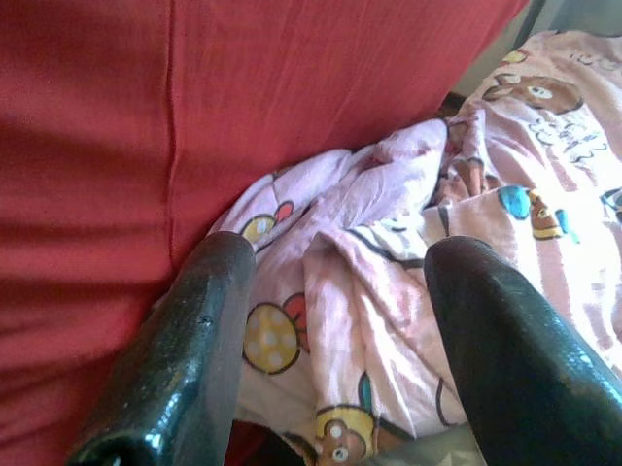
### Find the depth of the red pillow located at (242, 107). Report lengths in millimetres.
310mm

### Looking at this photo, what's the depth of the surface at (401, 346)? Report lengths in millimetres.
371mm

### How far away from the viewer does the surface at (298, 429) sit? Report lengths in millimetres.
385mm

